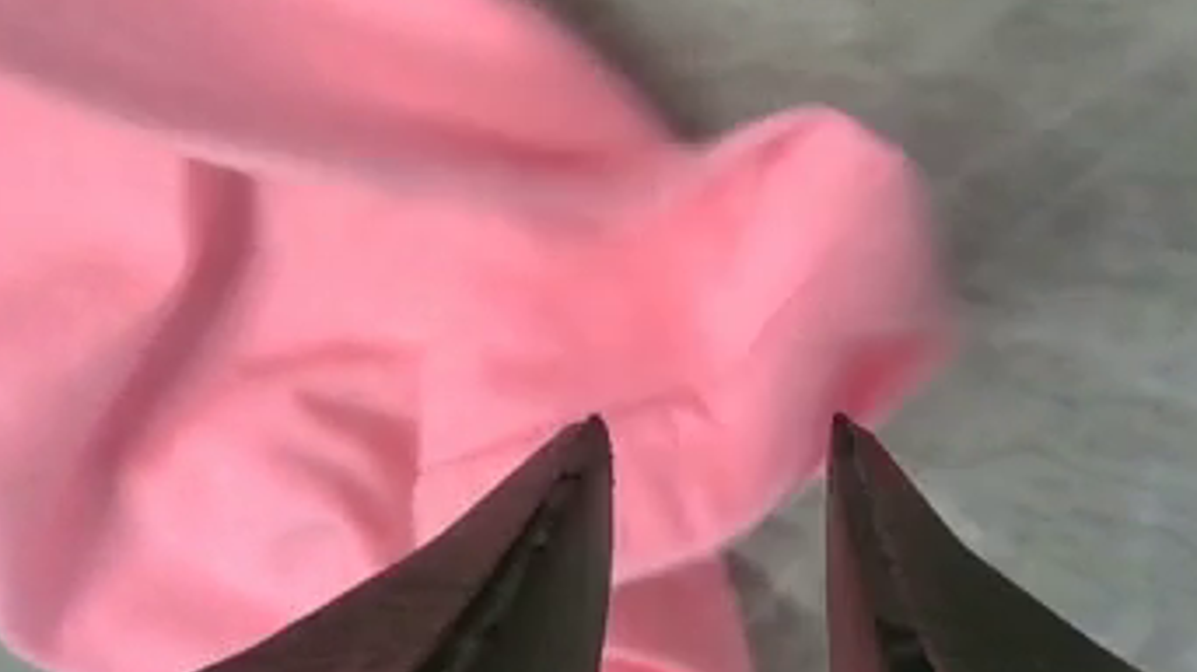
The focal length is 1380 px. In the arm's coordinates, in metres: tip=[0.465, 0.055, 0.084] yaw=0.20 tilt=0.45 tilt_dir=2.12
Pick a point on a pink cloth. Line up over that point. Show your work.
Pink cloth: at (117, 218)
Where the gripper would land: (784, 271)
Offset right in the picture ≈ -0.112 m
Offset up in the picture ≈ -0.006 m, ignoring height (the point only appears above the landing spot because of the viewpoint)
Picture right, in the arm's axes = (cos(yaw), sin(yaw)) = (cos(0.20), sin(0.20)) = (0.980, 0.199)
Picture up, in the arm's axes = (-sin(yaw), cos(yaw)) = (-0.199, 0.980)
Move = offset right * picture right + offset up * picture up = -0.112 * (0.980, 0.199) + (-0.006) * (-0.199, 0.980) = (-0.109, -0.028) m
Goal = tip + move = (0.465, 0.055) + (-0.109, -0.028) = (0.356, 0.027) m
Length of the move = sqrt((-0.109)^2 + (-0.028)^2) = 0.113 m
Lined up before the move (within 0.02 m)? 0.113 >= 0.02, so no
